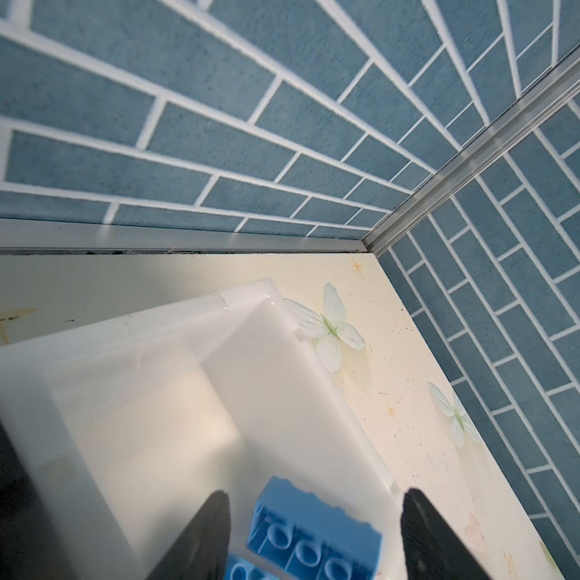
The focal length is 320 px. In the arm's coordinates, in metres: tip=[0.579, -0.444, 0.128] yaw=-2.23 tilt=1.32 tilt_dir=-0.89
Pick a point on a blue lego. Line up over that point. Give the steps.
Blue lego: pixel (304, 534)
Spot straight below the gripper: (163, 552)
Gap right in the image ≈ 0.040 m
Gap up in the image ≈ 0.004 m
Image right, in the arm's axes = (cos(yaw), sin(yaw)) = (cos(-2.23), sin(-2.23)) = (-0.612, -0.790)
Image up, in the arm's axes = (-sin(yaw), cos(yaw)) = (0.790, -0.612)
Move = gap right × image right + gap up × image up = 0.040 × (-0.612, -0.790) + 0.004 × (0.790, -0.612) = (-0.021, -0.034) m
Goal = tip + move = (0.579, -0.444) + (-0.021, -0.034) = (0.558, -0.478) m
Length of the move = √((-0.021)² + (-0.034)²) = 0.040 m
Lined up to begin with (within 0.02 m)? 0.040 ≥ 0.02, so no
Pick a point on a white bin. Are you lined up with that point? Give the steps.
White bin: pixel (168, 403)
Spot straight below the gripper: (163, 552)
Gap right in the image ≈ -0.020 m
Gap up in the image ≈ 0.064 m
Image right, in the arm's axes = (cos(yaw), sin(yaw)) = (cos(-2.23), sin(-2.23)) = (-0.612, -0.790)
Image up, in the arm's axes = (-sin(yaw), cos(yaw)) = (0.790, -0.612)
Move = gap right × image right + gap up × image up = -0.020 × (-0.612, -0.790) + 0.064 × (0.790, -0.612) = (0.063, -0.023) m
Goal = tip + move = (0.579, -0.444) + (0.063, -0.023) = (0.642, -0.467) m
Length of the move = √(0.063² + (-0.023)²) = 0.067 m
Lined up (within 0.02 m)? 0.067 ≥ 0.02, so no
